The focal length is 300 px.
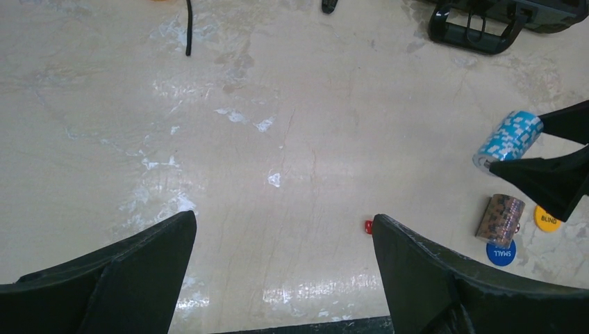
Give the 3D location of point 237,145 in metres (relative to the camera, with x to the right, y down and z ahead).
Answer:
(-0.074, -0.028, 0.370)

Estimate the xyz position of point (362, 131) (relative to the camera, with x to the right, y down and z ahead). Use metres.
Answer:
(0.087, -0.049, 0.406)

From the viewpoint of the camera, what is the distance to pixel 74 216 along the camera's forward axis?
12.86 inches

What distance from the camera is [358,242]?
393 millimetres

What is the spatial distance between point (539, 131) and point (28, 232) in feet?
1.837

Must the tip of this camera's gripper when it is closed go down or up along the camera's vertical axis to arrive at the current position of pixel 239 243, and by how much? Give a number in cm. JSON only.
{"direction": "down", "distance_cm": 6.6}

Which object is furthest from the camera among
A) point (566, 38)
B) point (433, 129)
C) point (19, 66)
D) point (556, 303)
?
point (566, 38)

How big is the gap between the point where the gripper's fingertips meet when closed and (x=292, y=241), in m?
0.237

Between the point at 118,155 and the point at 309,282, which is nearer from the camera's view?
the point at 118,155

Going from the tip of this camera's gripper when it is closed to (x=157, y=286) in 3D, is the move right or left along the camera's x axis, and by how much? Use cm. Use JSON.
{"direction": "left", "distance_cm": 4.3}

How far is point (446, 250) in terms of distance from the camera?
97 millimetres

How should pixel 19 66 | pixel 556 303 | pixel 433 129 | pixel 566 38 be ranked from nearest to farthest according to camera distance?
pixel 556 303 < pixel 19 66 < pixel 433 129 < pixel 566 38

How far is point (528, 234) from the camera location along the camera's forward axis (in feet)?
1.479

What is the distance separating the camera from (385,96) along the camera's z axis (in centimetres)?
41.7

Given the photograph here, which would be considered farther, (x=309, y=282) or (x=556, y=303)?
(x=309, y=282)

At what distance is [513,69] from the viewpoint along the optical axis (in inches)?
18.43

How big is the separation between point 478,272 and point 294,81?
34.8 centimetres

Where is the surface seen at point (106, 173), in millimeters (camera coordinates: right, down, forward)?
(-217, 6, 336)

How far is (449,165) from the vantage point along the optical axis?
43.0 cm

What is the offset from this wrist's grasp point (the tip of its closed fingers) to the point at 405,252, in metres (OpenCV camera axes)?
(0.044, 0.004, -0.045)

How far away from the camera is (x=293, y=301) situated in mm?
370

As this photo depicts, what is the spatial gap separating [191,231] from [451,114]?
419mm

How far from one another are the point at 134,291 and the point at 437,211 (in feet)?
1.354

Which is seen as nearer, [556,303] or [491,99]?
[556,303]

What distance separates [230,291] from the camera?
356mm

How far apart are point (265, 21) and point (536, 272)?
537mm

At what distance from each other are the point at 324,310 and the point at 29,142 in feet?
1.281
